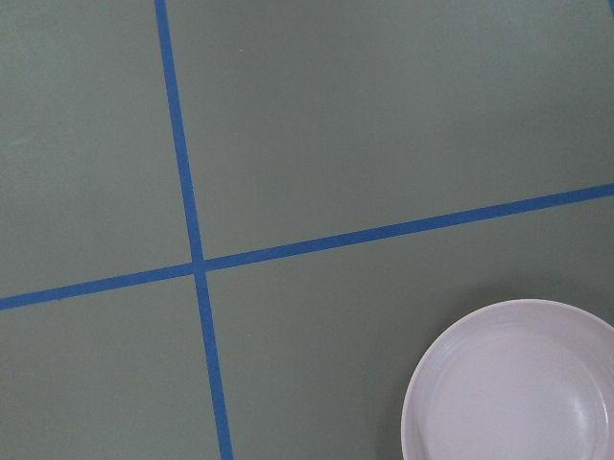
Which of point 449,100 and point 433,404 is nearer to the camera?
point 433,404

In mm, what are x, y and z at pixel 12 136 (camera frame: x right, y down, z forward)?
(-261, -85, 393)

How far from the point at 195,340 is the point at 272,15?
11.53 inches

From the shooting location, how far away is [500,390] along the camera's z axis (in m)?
0.353

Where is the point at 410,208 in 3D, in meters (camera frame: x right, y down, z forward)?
(0.087, -0.020, 0.377)

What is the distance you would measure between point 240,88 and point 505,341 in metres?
0.308

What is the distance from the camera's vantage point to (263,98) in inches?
15.39

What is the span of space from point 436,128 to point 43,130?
1.133 ft

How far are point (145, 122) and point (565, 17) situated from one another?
1.252 feet

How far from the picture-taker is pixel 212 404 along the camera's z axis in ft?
1.198

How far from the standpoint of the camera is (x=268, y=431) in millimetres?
362

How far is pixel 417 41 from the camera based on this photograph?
392mm

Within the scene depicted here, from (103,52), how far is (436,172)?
315 millimetres

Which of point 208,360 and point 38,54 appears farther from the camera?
point 38,54

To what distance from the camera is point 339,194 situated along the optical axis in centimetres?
38.0

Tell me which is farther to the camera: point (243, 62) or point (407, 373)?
point (243, 62)

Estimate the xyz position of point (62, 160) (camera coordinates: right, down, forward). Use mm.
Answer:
(-214, -63, 390)

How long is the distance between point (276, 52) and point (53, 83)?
202mm

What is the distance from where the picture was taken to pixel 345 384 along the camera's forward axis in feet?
1.194

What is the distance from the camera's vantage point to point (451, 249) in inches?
14.67

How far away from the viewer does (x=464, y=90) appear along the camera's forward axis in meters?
0.387
